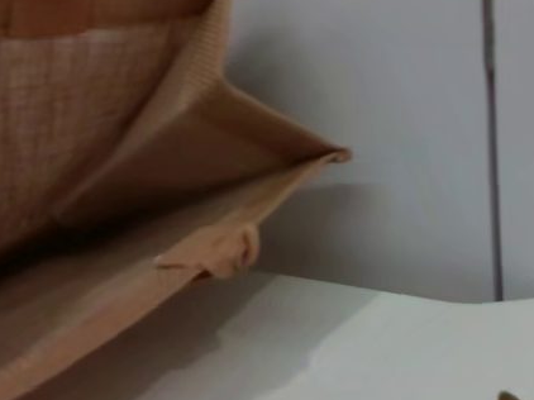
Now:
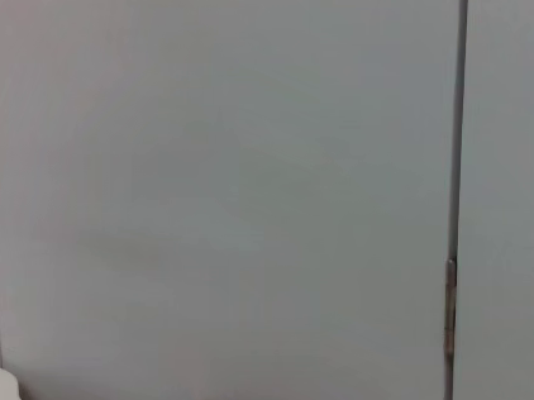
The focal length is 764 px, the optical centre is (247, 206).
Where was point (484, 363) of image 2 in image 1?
[524, 61]
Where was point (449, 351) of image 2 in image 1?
[489, 59]
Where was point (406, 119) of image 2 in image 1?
out of view
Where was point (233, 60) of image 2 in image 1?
out of view
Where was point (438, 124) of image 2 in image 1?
out of view
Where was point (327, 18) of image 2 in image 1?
out of view
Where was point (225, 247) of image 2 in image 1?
[246, 21]
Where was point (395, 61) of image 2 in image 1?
out of view
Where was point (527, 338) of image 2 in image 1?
out of view
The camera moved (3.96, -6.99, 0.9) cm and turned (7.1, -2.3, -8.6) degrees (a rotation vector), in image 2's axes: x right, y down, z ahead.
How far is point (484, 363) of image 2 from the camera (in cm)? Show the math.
Match in image 1: (524, 61)
Lens distortion: small
With the camera's turn undone = (524, 61) rotated by (-7.1, 2.3, 8.6) degrees = (567, 201)
Parallax in y = 201 − 363 = -162 px
Pixels from centre = 201 − 206 = -5 px
Depth = (focal length × move down − pixels from centre × move ahead) ÷ parallax = (764 × (-6.99) − (-5) × 0.9) ÷ (-162) = (-5340.36 − (-4.5)) ÷ (-162) = -5335.86 ÷ (-162) = 32.9 cm
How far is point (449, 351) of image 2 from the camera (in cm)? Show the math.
Match in image 1: (489, 59)
Lens distortion: small
With the camera's turn undone = (489, 59) rotated by (-7.1, 2.3, 8.6) degrees = (532, 194)
Parallax in y = 194 − 351 = -157 px
Pixels from centre = 194 − 206 = -12 px
Depth = (focal length × move down − pixels from centre × move ahead) ÷ parallax = (764 × (-6.99) − (-12) × 0.9) ÷ (-157) = (-5340.36 − (-10.8)) ÷ (-157) = -5329.56 ÷ (-157) = 33.9 cm
